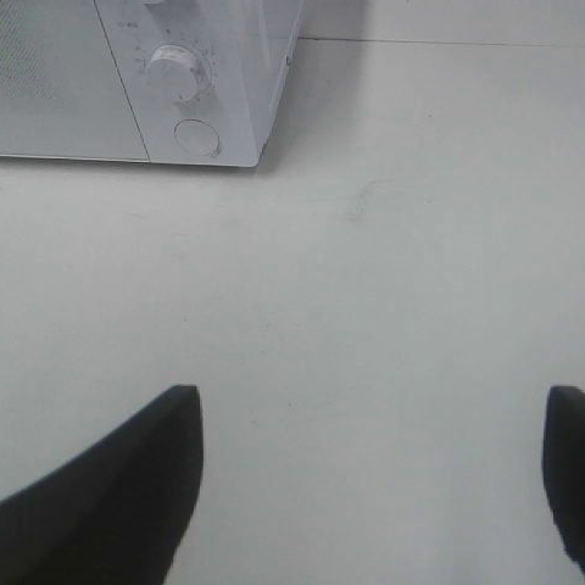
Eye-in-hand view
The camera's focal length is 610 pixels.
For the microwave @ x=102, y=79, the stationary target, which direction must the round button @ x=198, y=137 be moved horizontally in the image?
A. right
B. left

B. left

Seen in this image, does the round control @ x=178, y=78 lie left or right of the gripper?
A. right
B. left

B. left

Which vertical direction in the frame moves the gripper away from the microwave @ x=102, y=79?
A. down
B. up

A. down

